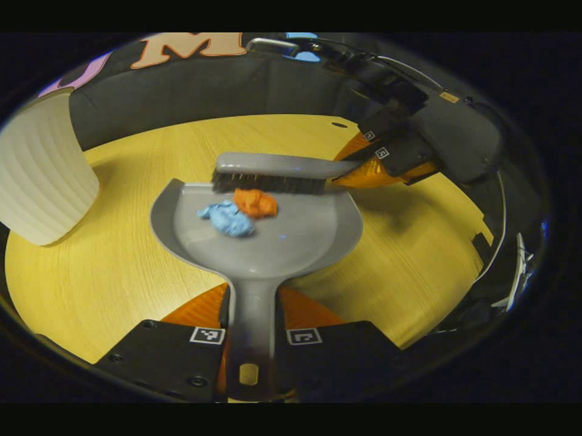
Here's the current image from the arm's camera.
(1) Along the viewing direction, how far away is the orange wad at pixel (255, 203)? Measure in millimetres.
Solution: I'd say 193 mm.
(2) Who is nearer to the camera, the grey dustpan at pixel (257, 233) or the surface at (221, 314)?
Solution: The surface at (221, 314) is nearer.
(3) At what distance from the camera does the surface at (269, 219) appear? Measure in millimetres.
Solution: The camera is 208 mm from the surface at (269, 219).
(4) How much distance separates the camera from the surface at (193, 352)? Measure in millimetres.
Solution: Its depth is about 50 mm.
